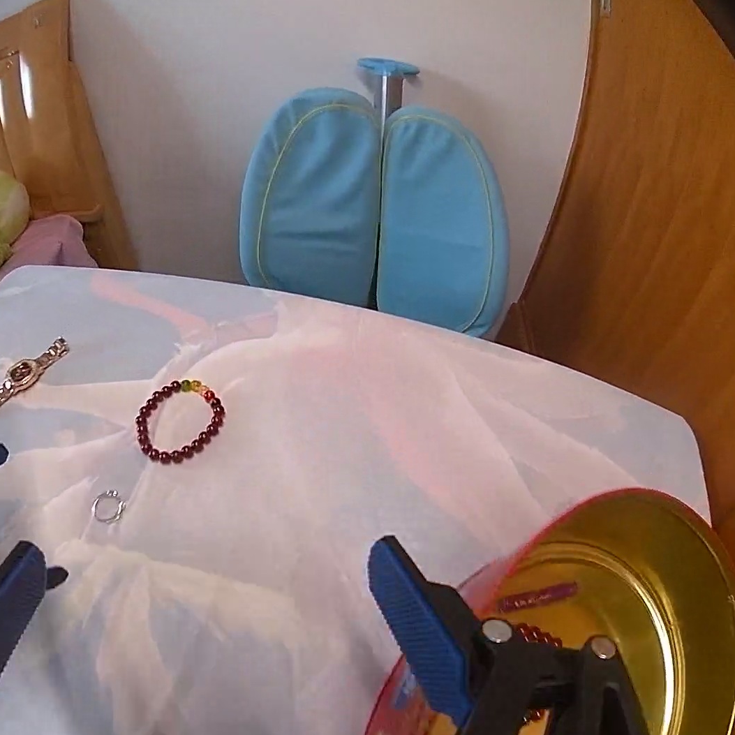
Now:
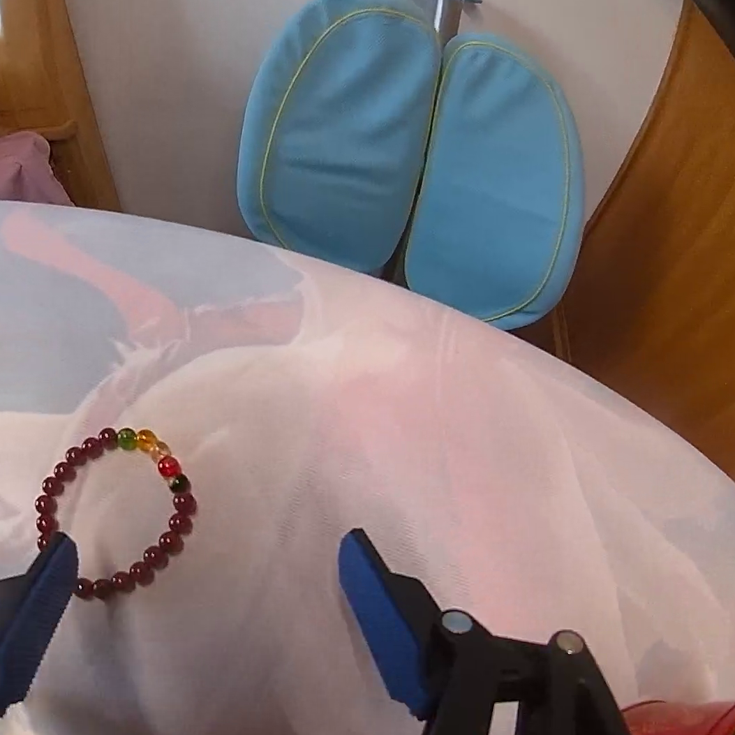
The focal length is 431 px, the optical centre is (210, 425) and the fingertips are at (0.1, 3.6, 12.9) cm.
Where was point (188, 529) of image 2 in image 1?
[221, 423]
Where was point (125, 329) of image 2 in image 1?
[179, 336]
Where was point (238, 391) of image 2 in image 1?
[244, 360]
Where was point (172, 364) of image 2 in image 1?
[207, 351]
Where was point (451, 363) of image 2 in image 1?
[367, 337]
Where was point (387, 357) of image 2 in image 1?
[327, 337]
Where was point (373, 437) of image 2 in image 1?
[320, 376]
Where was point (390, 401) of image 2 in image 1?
[328, 360]
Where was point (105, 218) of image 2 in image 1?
[159, 278]
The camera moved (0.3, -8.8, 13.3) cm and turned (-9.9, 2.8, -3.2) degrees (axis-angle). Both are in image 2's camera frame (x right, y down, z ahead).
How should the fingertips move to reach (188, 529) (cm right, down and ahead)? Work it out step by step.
Match in image 1: (221, 423)
Lens distortion: small
With the camera's turn undone = (221, 423) rotated by (9.9, -2.8, 3.2) degrees = (202, 348)
Parallax in y = 348 - 529 = -181 px
Pixels from centre = 348 - 425 = -77 px
Depth = (focal length * move down - pixels from centre * move ahead) / parallax = (431 * (-8.8) - (-77) * 13.3) / (-181) = (-3792.8 - (-1024.1)) / (-181) = -2768.7 / (-181) = 15.3 cm
Right of the camera = (x - centre x) * depth / focal length = (188 - 210) * 15.3 / 431 = -0.8 cm
Down from the camera = (y - centre y) * depth / focal length = (529 - 425) * 15.3 / 431 = 3.7 cm
Offset = (right, down, depth) - fingertips = (-0.8, 3.7, 15.3) - (0.1, 3.6, 12.9) = (-0.9, 0.1, 2.4) cm
Is that point where the fingertips would close? no
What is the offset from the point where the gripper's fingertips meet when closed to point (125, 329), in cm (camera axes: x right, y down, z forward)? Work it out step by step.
Match in image 1: (179, 336)
Lens distortion: small
With the camera's turn undone = (179, 336) rotated by (9.9, -2.8, 3.2) degrees = (163, 252)
Parallax in y = 252 - 329 = -77 px
Pixels from centre = 252 - 425 = -173 px
Depth = (focal length * move down - pixels from centre * move ahead) / parallax = (431 * (-8.8) - (-173) * 13.3) / (-77) = (-3792.8 - (-2300.9)) / (-77) = -1491.9 / (-77) = 19.4 cm
Right of the camera ~ -4.0 cm
Down from the camera ~ -4.5 cm
Offset = (right, down, depth) - fingertips = (-4.0, -4.5, 19.4) - (0.1, 3.6, 12.9) = (-4.1, -8.1, 6.5) cm
Is that point where the fingertips would close? no
